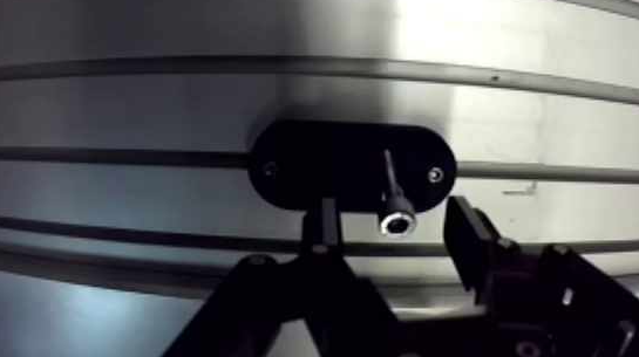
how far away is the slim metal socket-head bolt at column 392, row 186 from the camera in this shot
197 millimeters
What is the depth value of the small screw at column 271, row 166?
217 millimeters
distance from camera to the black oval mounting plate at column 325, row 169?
218 millimeters
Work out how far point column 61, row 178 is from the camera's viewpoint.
235 millimeters
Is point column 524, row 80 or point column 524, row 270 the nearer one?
Point column 524, row 270
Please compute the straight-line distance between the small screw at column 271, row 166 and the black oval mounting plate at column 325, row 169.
26 millimeters
